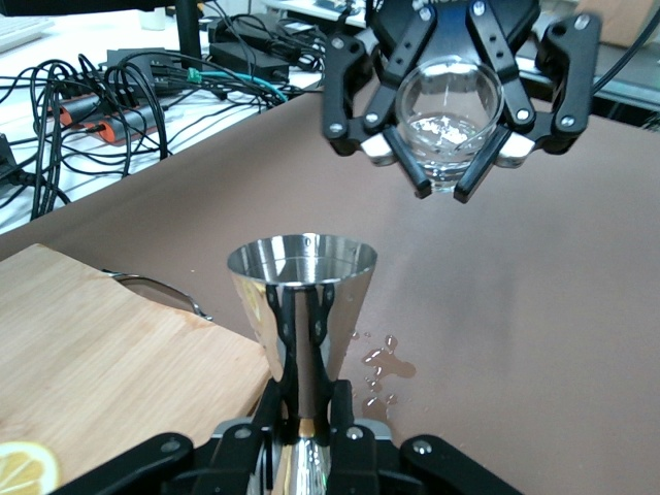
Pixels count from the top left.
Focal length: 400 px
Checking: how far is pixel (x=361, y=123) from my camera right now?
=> approx. 0.228m
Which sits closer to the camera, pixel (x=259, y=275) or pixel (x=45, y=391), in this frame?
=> pixel (x=259, y=275)
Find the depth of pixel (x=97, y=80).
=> approx. 0.586m
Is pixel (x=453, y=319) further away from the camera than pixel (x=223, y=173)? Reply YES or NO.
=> NO
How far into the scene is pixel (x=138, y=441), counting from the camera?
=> approx. 0.228m
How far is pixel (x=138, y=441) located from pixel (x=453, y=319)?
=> approx. 0.267m
